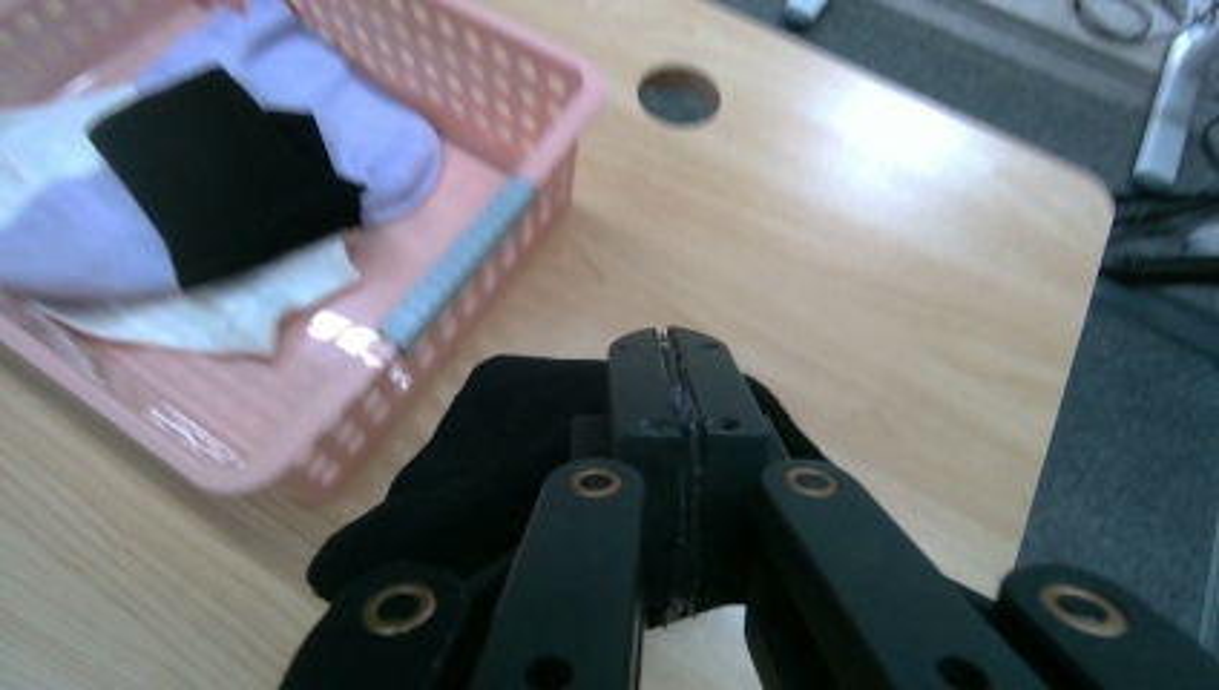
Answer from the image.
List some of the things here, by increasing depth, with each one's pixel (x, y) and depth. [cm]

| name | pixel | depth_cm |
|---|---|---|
| lavender sock | [84, 237] | 27.6 |
| white cloth | [242, 314] | 28.4 |
| pink plastic basket | [510, 107] | 30.0 |
| lavender sock | [378, 142] | 32.9 |

